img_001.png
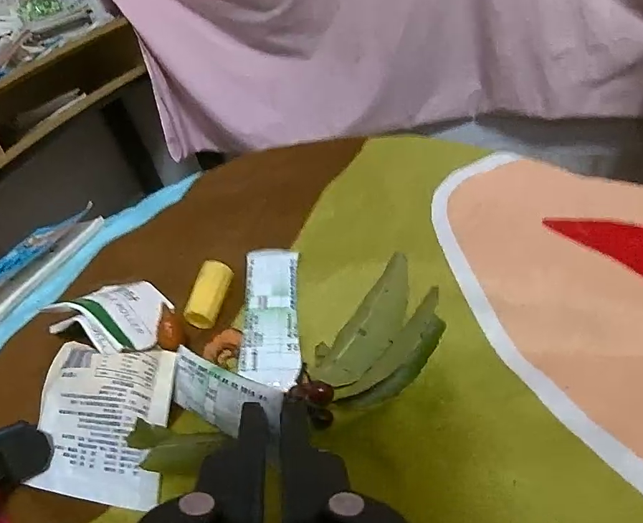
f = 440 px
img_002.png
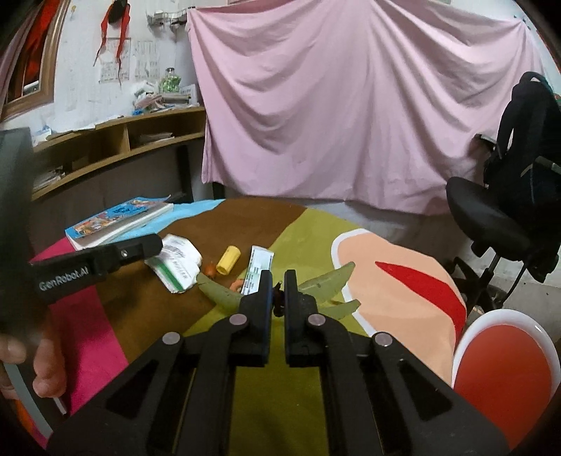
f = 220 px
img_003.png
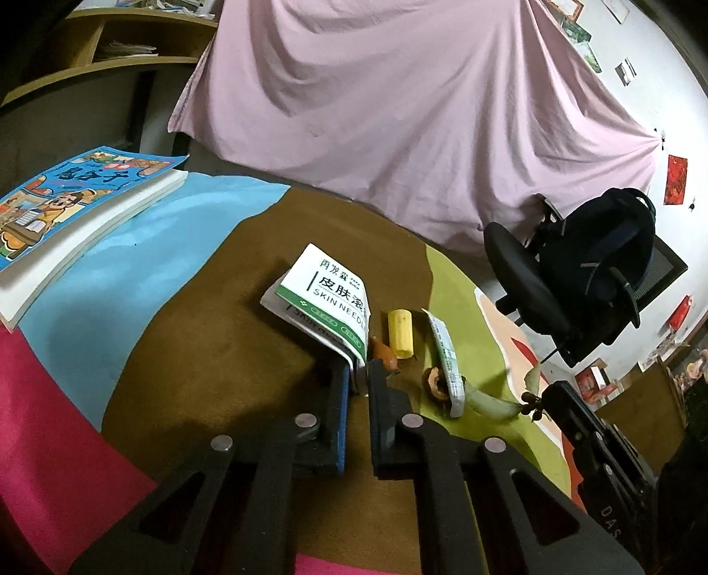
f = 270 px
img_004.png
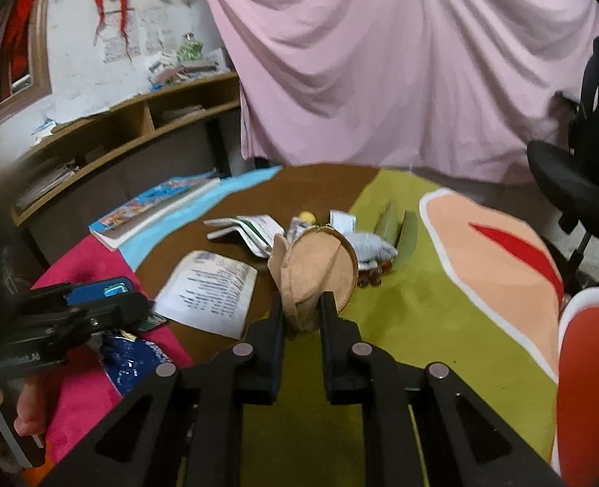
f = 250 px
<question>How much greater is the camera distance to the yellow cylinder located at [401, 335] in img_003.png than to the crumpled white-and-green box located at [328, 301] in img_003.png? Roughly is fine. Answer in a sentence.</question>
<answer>The offset in depth of the yellow cylinder located at [401, 335] in img_003.png relative to the crumpled white-and-green box located at [328, 301] in img_003.png is 4cm.</answer>
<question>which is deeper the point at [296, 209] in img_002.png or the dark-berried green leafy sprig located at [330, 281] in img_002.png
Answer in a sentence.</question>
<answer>Of the two, the point at [296, 209] in img_002.png and the dark-berried green leafy sprig located at [330, 281] in img_002.png, the farther is the point at [296, 209] in img_002.png.</answer>
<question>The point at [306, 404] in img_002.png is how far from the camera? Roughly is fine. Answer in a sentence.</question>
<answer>The point at [306, 404] in img_002.png is at a depth of 9cm.</answer>
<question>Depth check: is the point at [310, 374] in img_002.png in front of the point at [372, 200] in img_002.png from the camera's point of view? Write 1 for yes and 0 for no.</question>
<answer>1</answer>
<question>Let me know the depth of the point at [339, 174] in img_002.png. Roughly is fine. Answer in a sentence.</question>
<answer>In camera coordinates, the point at [339, 174] in img_002.png has a depth of 92cm.</answer>
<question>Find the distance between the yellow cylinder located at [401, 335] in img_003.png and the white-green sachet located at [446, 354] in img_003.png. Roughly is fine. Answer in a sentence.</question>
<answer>The distance from the yellow cylinder located at [401, 335] in img_003.png to the white-green sachet located at [446, 354] in img_003.png is 4cm.</answer>
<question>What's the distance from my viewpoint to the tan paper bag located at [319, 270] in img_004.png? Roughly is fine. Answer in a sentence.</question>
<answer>The tan paper bag located at [319, 270] in img_004.png is at a depth of 12cm.</answer>
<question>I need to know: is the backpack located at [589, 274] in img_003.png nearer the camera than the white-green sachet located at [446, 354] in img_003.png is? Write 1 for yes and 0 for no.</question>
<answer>0</answer>
